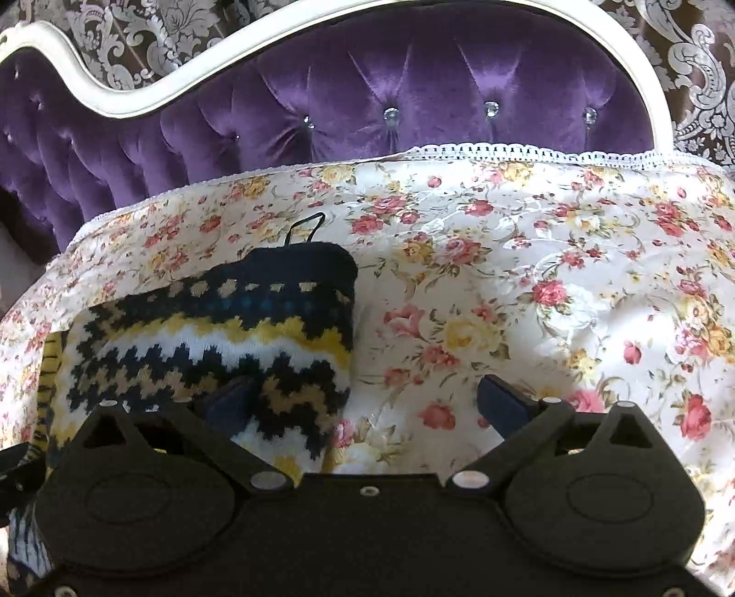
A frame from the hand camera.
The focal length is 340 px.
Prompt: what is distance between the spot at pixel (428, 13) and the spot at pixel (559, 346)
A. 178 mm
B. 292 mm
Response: B

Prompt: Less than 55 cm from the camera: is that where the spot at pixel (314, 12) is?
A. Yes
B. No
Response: A

